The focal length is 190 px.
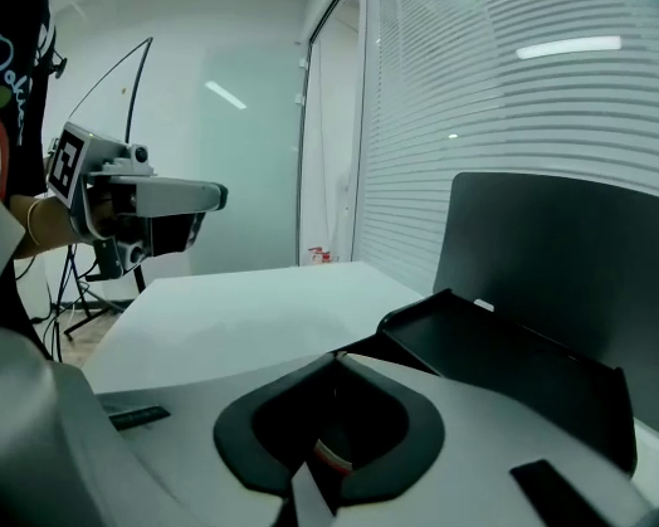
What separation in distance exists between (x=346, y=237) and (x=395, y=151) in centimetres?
33.5

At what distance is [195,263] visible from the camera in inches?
54.98

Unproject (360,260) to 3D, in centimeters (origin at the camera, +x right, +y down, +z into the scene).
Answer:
(10.4, -0.8, 63.5)

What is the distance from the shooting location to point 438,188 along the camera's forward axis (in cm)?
33.8

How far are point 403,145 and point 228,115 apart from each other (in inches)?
56.08

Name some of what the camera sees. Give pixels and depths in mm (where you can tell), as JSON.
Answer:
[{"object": "box", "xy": [501, 359], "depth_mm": 120}, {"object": "roll", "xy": [330, 455]}]

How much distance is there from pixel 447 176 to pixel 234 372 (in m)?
0.47

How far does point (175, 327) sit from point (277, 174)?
1.35m

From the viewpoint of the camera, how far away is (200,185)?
0.453 feet

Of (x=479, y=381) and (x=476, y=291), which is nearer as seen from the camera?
(x=479, y=381)

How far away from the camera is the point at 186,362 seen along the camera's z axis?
0.18m

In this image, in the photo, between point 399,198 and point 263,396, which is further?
point 399,198

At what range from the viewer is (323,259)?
1584mm

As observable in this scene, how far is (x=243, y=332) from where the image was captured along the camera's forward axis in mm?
253

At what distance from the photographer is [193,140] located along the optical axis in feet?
3.63

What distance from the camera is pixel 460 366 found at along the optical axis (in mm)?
121

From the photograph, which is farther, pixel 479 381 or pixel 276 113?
pixel 276 113

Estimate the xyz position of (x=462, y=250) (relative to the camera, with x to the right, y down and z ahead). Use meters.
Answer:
(0.220, -0.020, 0.274)
